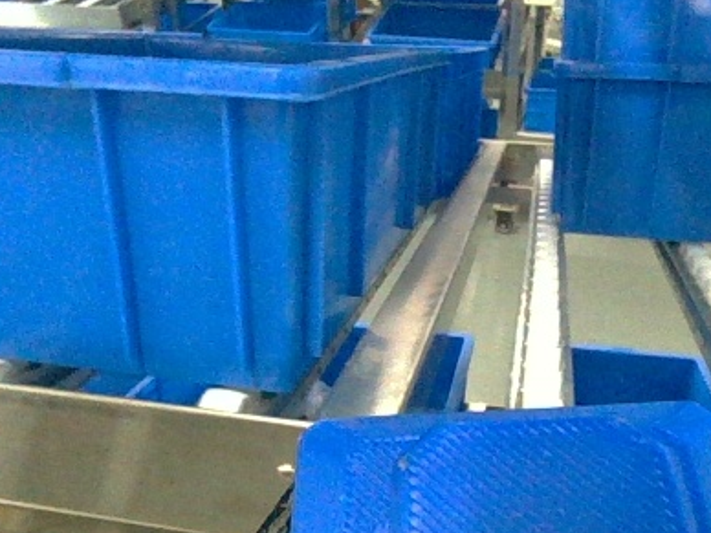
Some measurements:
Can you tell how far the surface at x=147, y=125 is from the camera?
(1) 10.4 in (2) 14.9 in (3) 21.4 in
(2) 14.9 in
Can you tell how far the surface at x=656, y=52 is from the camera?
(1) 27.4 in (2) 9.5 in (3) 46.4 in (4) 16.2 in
(1) 27.4 in
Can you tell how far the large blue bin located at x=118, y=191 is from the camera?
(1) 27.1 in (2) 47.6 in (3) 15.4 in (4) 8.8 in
(3) 15.4 in
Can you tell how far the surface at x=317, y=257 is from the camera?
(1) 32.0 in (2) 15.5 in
(2) 15.5 in
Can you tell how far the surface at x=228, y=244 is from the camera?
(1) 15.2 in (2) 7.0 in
(1) 15.2 in
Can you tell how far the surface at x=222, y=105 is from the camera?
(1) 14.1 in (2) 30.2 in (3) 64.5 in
(1) 14.1 in
